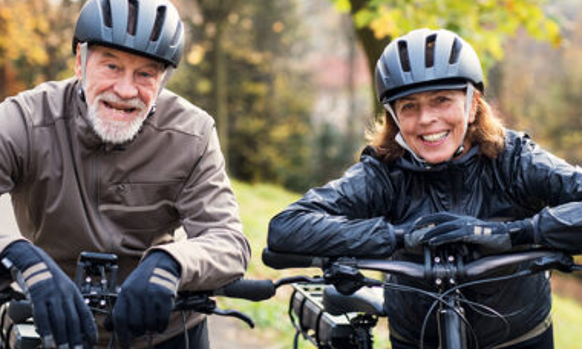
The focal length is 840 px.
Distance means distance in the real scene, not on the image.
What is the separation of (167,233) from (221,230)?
1.11 feet

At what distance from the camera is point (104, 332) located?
2574 mm

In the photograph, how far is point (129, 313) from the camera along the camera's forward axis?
203 centimetres

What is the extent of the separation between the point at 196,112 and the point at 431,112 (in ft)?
2.51

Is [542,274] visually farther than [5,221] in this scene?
No

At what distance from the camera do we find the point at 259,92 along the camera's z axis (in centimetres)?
2484

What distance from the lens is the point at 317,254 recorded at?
98.8 inches

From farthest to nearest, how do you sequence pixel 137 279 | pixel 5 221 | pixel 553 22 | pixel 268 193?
pixel 268 193 > pixel 5 221 > pixel 553 22 > pixel 137 279

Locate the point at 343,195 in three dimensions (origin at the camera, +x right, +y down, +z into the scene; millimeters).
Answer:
(171, 67, 2754)

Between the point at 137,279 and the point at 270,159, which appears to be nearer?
the point at 137,279

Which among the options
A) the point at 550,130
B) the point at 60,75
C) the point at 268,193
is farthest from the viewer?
the point at 550,130

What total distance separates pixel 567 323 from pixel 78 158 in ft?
30.1

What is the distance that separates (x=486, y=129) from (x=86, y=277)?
1.38 meters

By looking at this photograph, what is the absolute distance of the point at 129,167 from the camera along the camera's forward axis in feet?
8.62

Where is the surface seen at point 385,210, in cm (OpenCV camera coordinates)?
(32, 12, 286)

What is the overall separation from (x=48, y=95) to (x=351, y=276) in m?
1.13

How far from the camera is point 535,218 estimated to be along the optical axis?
2.39 m

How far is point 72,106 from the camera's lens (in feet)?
8.69

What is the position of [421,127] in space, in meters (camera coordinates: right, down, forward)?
(0.42, -0.15, 2.73)

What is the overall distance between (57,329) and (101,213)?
27.9 inches

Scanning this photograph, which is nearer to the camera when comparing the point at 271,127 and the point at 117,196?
the point at 117,196

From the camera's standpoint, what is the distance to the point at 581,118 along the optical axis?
3729cm

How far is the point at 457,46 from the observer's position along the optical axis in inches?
110
